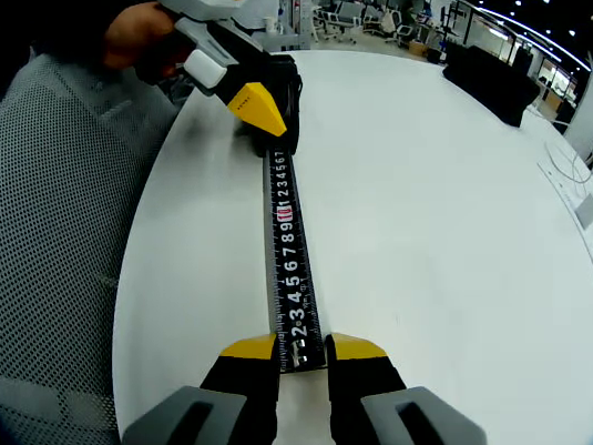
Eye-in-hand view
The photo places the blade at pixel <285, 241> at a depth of 15 centimeters.
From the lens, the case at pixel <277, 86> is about 17 centimeters away.
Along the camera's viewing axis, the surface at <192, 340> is 12 centimeters out.
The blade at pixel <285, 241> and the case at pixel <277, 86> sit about 13 centimeters from each other.
